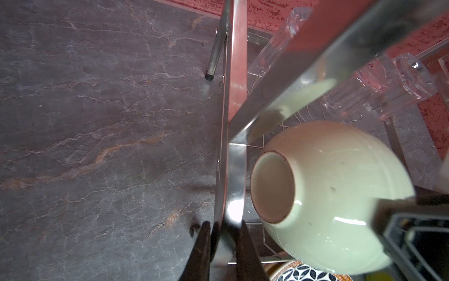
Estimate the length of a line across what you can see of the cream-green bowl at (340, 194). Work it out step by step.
Real size ≈ 9.8 cm
Edge pixels: (305, 263), (352, 126)
Size in pixels = √((352 − 305)² + (263 − 126)²) = 145 px
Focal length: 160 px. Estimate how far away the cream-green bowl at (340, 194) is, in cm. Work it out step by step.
Distance = focal length × real size / size in pixels = 160 × 9.8 / 145 = 10.8 cm
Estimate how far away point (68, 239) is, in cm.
16.7
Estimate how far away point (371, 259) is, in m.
0.10
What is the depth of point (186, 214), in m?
0.21
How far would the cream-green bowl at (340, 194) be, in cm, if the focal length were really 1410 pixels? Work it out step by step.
Distance = focal length × real size / size in pixels = 1410 × 9.8 / 145 = 95.3 cm
